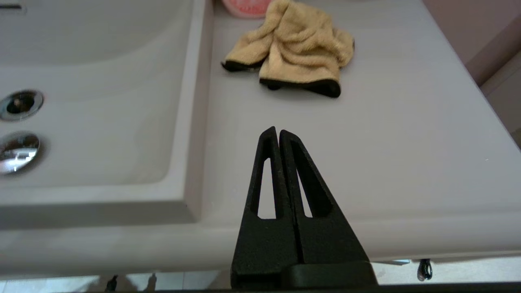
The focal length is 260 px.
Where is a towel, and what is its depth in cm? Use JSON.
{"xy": [294, 51], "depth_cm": 33.2}
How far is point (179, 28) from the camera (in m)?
0.38
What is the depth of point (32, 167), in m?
0.32
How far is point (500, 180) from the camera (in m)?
0.29
